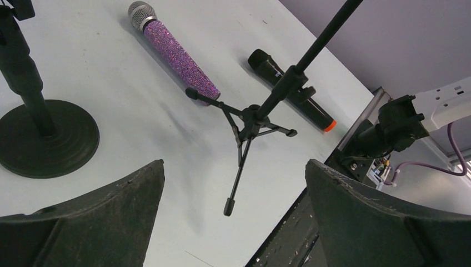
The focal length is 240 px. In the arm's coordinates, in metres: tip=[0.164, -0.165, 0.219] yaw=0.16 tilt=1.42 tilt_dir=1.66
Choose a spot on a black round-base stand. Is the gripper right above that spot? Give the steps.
Black round-base stand: pixel (38, 157)
Going straight down, the gripper lands at: (172, 225)
Gap right in the picture ≈ -0.172 m
Gap up in the picture ≈ 0.063 m
Picture right, in the arm's axes = (cos(yaw), sin(yaw)) = (cos(0.16), sin(0.16)) = (0.987, 0.159)
Picture up, in the arm's axes = (-sin(yaw), cos(yaw)) = (-0.159, 0.987)
Move = gap right · picture right + gap up · picture up = -0.172 · (0.987, 0.159) + 0.063 · (-0.159, 0.987) = (-0.180, 0.035) m
New position = tip + move = (0.164, -0.165) + (-0.180, 0.035) = (-0.016, -0.130) m
Length of the move = √((-0.180)² + 0.035²) = 0.183 m
Lined up (within 0.02 m)? 0.183 ≥ 0.02, so no
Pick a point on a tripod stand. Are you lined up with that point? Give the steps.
Tripod stand: pixel (254, 115)
Going straight down, the gripper lands at: (172, 225)
Gap right in the picture ≈ 0.068 m
Gap up in the picture ≈ 0.121 m
Picture right, in the arm's axes = (cos(yaw), sin(yaw)) = (cos(0.16), sin(0.16)) = (0.987, 0.159)
Picture up, in the arm's axes = (-sin(yaw), cos(yaw)) = (-0.159, 0.987)
Move = gap right · picture right + gap up · picture up = 0.068 · (0.987, 0.159) + 0.121 · (-0.159, 0.987) = (0.048, 0.130) m
New position = tip + move = (0.164, -0.165) + (0.048, 0.130) = (0.212, -0.035) m
Length of the move = √(0.048² + 0.130²) = 0.139 m
Lined up (within 0.02 m)? 0.139 ≥ 0.02, so no
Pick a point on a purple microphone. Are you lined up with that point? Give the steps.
Purple microphone: pixel (141, 13)
Going straight down, the gripper lands at: (172, 225)
Gap right in the picture ≈ -0.111 m
Gap up in the picture ≈ 0.347 m
Picture right, in the arm's axes = (cos(yaw), sin(yaw)) = (cos(0.16), sin(0.16)) = (0.987, 0.159)
Picture up, in the arm's axes = (-sin(yaw), cos(yaw)) = (-0.159, 0.987)
Move = gap right · picture right + gap up · picture up = -0.111 · (0.987, 0.159) + 0.347 · (-0.159, 0.987) = (-0.165, 0.325) m
New position = tip + move = (0.164, -0.165) + (-0.165, 0.325) = (-0.001, 0.160) m
Length of the move = √((-0.165)² + 0.325²) = 0.364 m
Lined up (within 0.02 m)? 0.364 ≥ 0.02, so no
